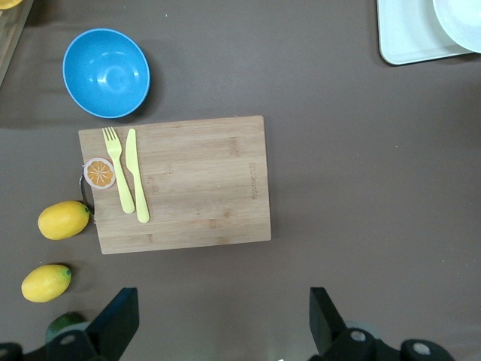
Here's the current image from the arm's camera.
- tool tip to the yellow knife at (131, 146), in tool frame
Report lengths in cm. Roughly is fine. Answer in a sentence.
- Expressed in the hand's own frame, the displacement to the yellow knife at (131, 146) is 19 centimeters to the left, 10 centimeters up and 36 centimeters forward.
- Need depth of the orange at (99, 173) from the camera. Report lengths in cm. Roughly is fine. Answer in a sentence.
- Seen from the camera, the orange at (99, 173) lies at a depth of 52 centimeters.
- How much do the fingers need to go left or right to get in line with the orange at (99, 173), in cm? Roughly is fine. Answer in a sentence.
- The left-right offset of the orange at (99, 173) with respect to the end effector is 25 centimeters to the left.
